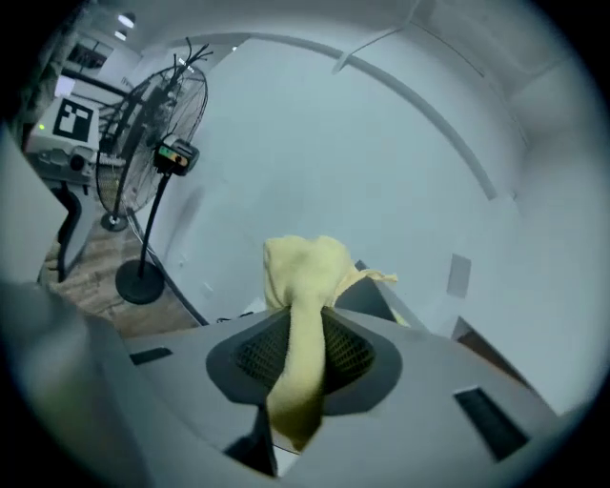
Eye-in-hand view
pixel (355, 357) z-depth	7 cm
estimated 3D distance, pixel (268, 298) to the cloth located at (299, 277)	5 cm
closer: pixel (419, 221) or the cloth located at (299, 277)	the cloth located at (299, 277)
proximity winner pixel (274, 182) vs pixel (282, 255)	pixel (282, 255)
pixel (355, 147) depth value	63 cm
